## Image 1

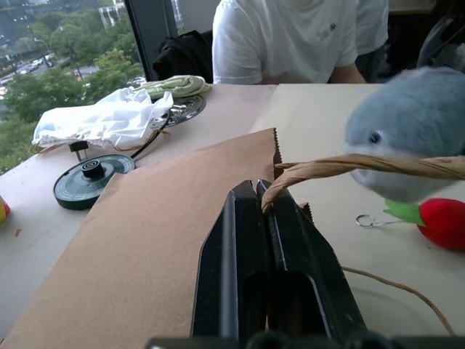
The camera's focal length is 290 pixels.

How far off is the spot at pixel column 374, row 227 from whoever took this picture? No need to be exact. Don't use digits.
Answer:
two hundred eighty-one millimetres
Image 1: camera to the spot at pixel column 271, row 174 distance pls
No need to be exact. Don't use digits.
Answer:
one hundred forty-two millimetres
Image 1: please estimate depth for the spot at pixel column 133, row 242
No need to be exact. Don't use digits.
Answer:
one hundred sixty-two millimetres
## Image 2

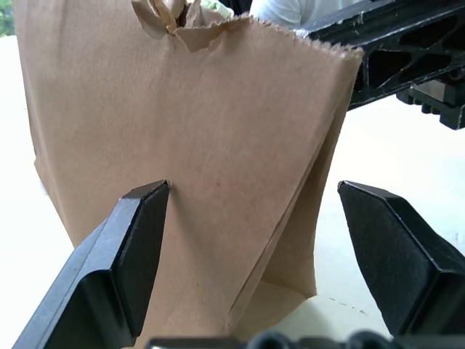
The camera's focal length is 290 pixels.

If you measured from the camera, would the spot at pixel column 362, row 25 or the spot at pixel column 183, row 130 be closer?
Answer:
the spot at pixel column 362, row 25
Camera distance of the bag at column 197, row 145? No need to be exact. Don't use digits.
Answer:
ninety-five millimetres
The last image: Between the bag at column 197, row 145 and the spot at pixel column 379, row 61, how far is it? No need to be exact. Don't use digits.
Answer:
sixty millimetres
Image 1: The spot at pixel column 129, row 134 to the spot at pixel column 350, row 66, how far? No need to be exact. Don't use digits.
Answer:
seven hundred five millimetres
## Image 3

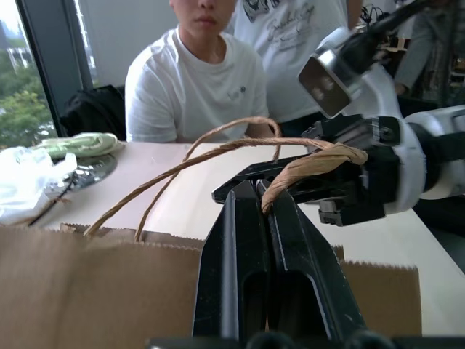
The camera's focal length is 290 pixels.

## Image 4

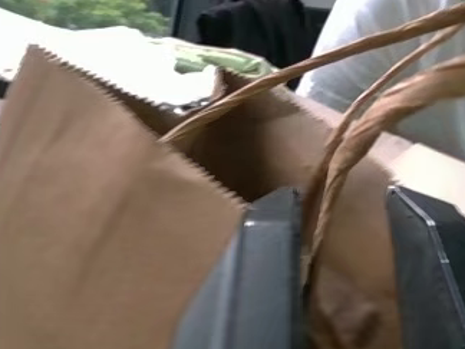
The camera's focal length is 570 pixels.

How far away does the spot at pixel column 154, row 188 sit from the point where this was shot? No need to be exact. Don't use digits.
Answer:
one hundred twenty-two millimetres
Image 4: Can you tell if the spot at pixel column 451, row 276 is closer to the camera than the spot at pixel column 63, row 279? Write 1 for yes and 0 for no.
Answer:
1
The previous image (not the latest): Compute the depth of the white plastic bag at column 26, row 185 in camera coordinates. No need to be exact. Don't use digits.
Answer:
four hundred twenty-eight millimetres
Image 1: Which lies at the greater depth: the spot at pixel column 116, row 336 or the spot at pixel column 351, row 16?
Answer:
the spot at pixel column 351, row 16
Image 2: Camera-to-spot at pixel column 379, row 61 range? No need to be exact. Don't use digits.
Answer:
seventy-nine millimetres
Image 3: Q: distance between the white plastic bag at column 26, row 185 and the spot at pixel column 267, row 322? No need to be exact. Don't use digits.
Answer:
four hundred eighty-three millimetres
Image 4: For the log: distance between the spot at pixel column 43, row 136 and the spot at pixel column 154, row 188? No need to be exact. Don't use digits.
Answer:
forty-seven millimetres
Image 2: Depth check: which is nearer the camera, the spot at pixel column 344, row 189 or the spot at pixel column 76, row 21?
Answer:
the spot at pixel column 344, row 189
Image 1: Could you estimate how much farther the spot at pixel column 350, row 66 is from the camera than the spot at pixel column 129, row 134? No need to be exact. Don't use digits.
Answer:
three hundred seventy-seven millimetres
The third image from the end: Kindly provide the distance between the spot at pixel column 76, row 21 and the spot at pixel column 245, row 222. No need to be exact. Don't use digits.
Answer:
one hundred fourteen millimetres
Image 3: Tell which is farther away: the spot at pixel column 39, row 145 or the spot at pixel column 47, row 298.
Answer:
the spot at pixel column 39, row 145
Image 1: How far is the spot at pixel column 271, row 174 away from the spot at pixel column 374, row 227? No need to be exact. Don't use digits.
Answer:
one hundred ninety-three millimetres
